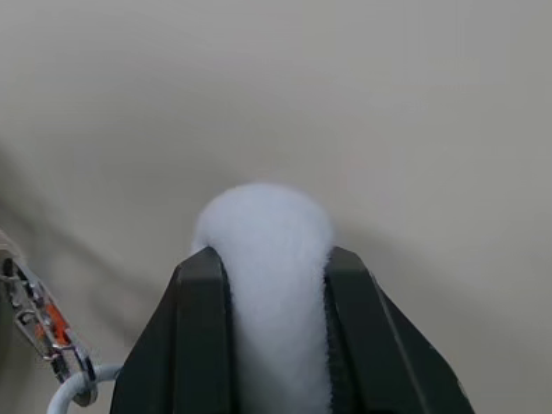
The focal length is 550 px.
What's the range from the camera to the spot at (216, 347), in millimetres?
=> 63 mm.
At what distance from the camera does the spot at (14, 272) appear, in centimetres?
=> 11.3 cm.
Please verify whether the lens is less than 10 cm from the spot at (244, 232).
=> Yep.
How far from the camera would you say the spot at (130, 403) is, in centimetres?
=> 6.0 cm.
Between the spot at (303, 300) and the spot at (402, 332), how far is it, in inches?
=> 0.5 in.
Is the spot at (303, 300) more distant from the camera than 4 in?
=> Nope.
